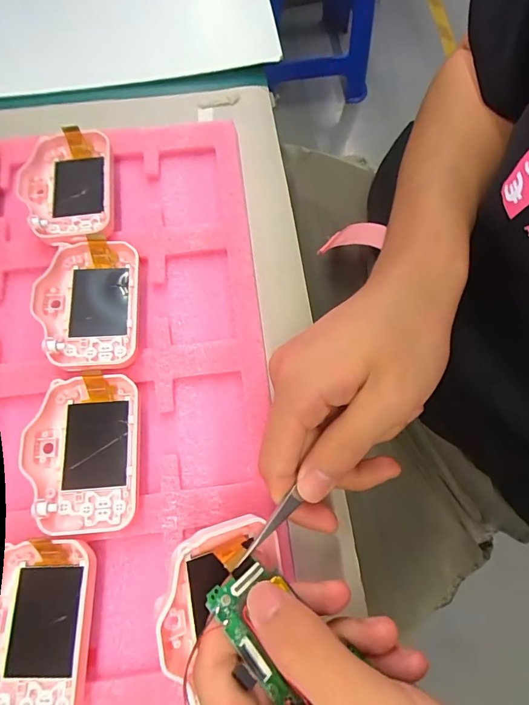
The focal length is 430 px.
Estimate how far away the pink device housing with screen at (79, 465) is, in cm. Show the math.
Endpoints: (78, 377), (78, 535)
Real size ≈ 8.8 cm
Size in the image = 535 − 377 = 158 px
Depth = focal length × real size / size in the image = 430 × 8.8 / 158 = 23.9 cm
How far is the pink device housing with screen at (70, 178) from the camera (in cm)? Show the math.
Endpoints: (69, 127), (69, 242)
Real size ≈ 7.8 cm
Size in the image = 242 − 127 = 115 px
Depth = focal length × real size / size in the image = 430 × 7.8 / 115 = 29.2 cm
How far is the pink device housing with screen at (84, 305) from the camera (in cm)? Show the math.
Endpoints: (84, 241), (84, 370)
Real size ≈ 8.0 cm
Size in the image = 370 − 241 = 129 px
Depth = focal length × real size / size in the image = 430 × 8.0 / 129 = 26.7 cm
